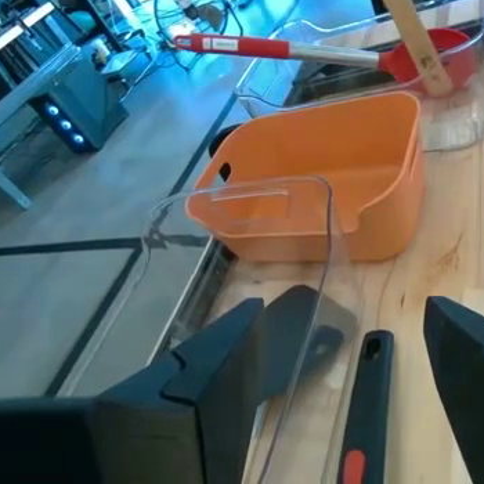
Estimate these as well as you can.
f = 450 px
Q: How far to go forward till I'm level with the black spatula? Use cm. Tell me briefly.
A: 12.7 cm ahead.
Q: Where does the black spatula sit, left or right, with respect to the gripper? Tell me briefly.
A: I'm going with right.
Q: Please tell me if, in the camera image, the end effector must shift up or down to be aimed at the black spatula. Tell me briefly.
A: Down, in the image.
